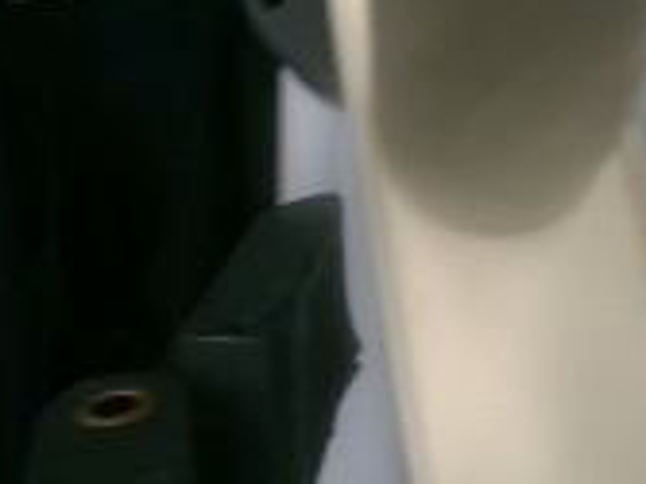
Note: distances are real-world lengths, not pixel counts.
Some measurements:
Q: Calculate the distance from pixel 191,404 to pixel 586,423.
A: distance from pixel 191,404 to pixel 586,423 is roughly 2.6 inches
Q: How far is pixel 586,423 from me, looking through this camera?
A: Measured from the camera, pixel 586,423 is 4.7 inches away.
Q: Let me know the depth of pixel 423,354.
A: The camera is separated from pixel 423,354 by 4.8 inches.
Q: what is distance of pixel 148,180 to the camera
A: From where the picture was taken, pixel 148,180 is about 10.6 inches away.
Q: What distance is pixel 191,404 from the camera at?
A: The distance between the lens and pixel 191,404 is 3.0 inches.
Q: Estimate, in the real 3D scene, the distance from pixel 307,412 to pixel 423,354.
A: The actual distance between pixel 307,412 and pixel 423,354 is close to 1.6 inches.
